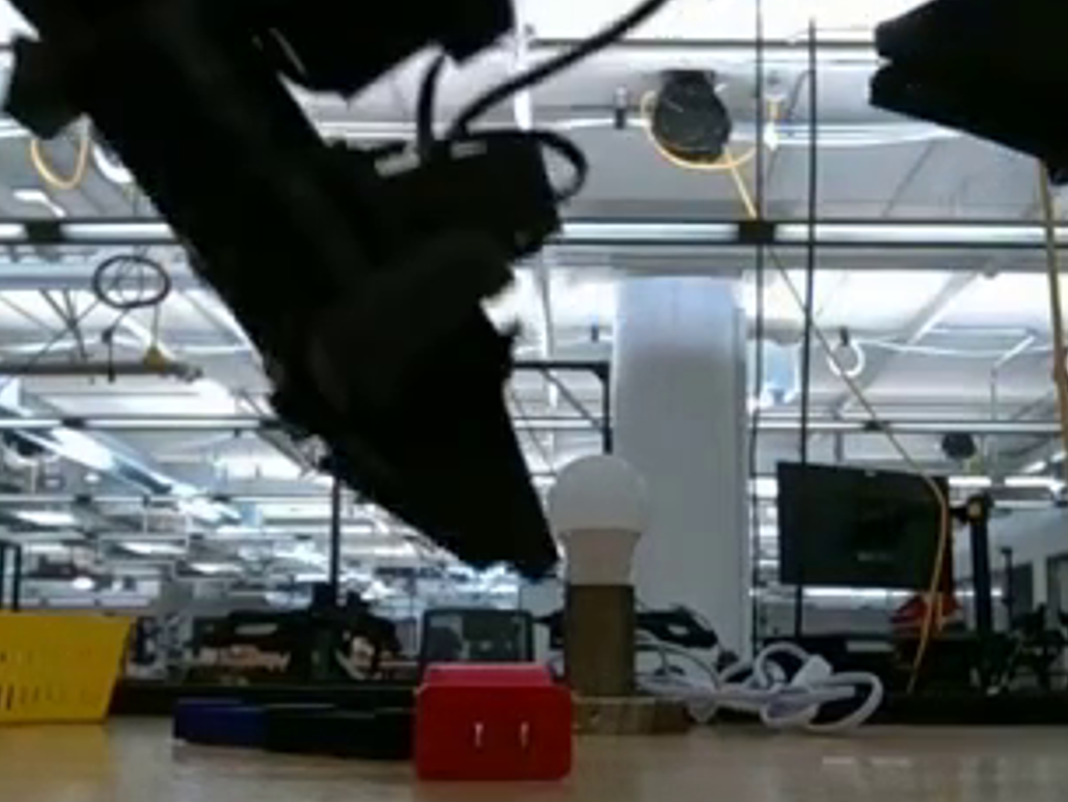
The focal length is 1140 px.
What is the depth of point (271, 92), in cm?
34.6
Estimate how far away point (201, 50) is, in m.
0.334
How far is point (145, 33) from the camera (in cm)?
33.0
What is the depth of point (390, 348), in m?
0.285
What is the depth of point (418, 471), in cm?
32.7
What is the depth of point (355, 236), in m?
0.349
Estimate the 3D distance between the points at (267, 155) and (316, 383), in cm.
9.6
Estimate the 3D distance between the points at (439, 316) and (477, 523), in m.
0.072
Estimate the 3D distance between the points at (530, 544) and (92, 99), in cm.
18.6
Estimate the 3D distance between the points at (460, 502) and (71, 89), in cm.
17.3
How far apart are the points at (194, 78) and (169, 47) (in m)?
0.011
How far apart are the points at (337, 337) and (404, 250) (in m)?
0.028
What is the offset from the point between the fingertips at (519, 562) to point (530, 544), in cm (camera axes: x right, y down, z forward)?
0.5, -0.6, -4.2
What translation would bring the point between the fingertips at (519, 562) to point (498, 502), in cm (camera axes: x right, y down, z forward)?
-0.4, -1.8, -5.0
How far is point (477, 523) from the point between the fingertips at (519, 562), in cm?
5.3
